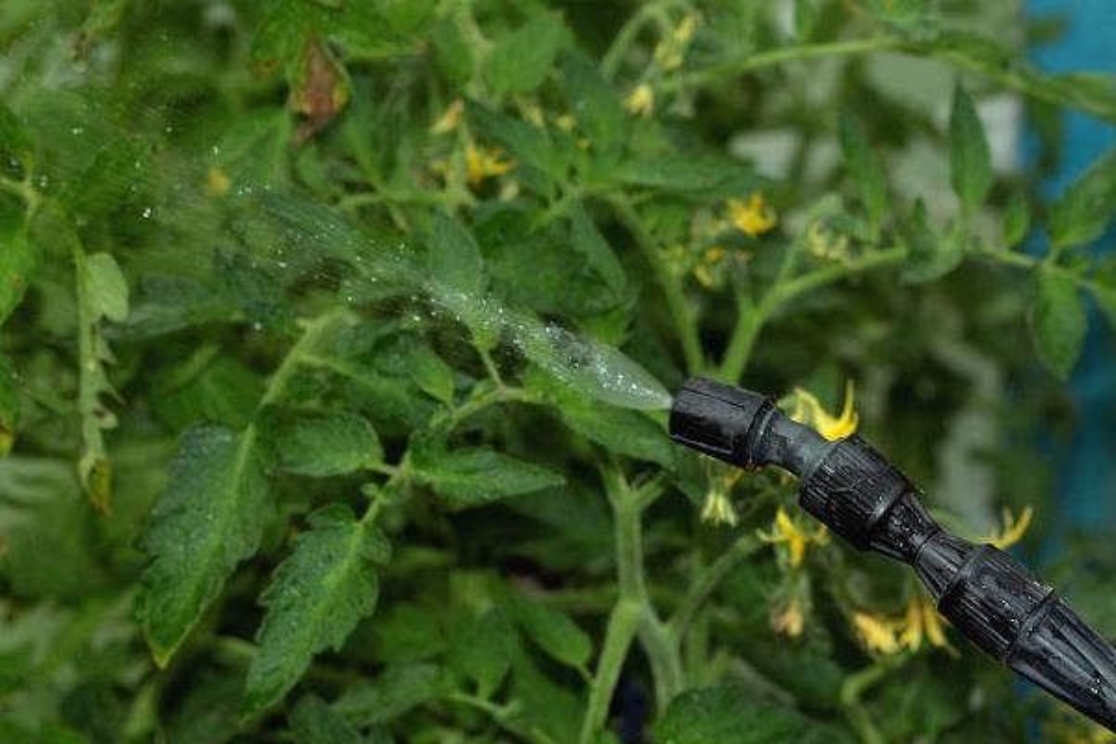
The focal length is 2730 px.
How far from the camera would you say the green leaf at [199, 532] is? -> 78.6 centimetres.
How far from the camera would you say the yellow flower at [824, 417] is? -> 80.2 centimetres.
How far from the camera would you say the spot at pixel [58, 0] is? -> 85.0 centimetres.
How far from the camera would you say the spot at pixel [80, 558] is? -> 99.5 centimetres.
